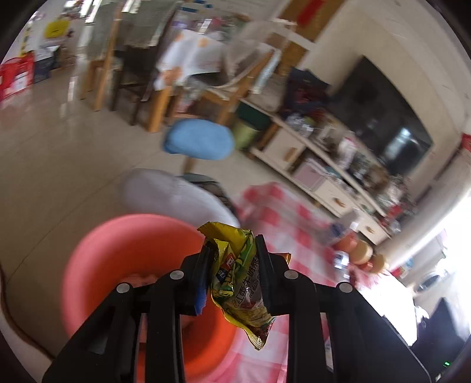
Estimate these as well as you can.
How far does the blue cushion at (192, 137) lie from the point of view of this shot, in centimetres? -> 53.9 cm
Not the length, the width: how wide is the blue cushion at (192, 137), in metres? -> 0.133 m
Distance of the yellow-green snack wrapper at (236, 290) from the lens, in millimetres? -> 87 mm
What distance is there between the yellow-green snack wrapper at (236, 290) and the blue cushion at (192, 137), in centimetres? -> 52.6 cm
